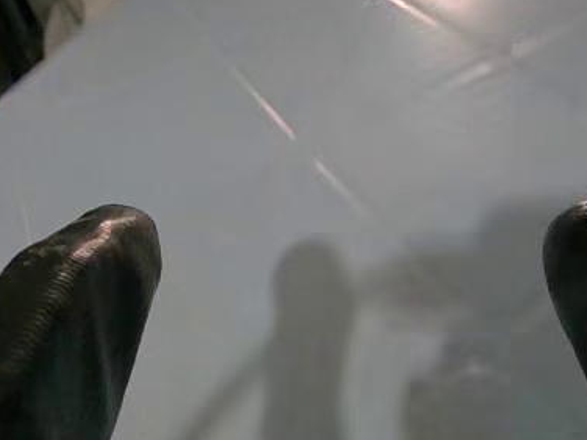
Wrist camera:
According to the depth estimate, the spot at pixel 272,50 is thirty-three centimetres from the camera.
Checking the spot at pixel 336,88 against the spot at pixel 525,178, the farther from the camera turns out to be the spot at pixel 336,88.
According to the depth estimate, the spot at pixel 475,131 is twenty-five centimetres from the camera.
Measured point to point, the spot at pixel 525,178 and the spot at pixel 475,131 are three centimetres apart.
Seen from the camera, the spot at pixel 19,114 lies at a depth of thirty-one centimetres.
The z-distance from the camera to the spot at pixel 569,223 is ten centimetres.
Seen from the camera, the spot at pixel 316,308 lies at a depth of nineteen centimetres.
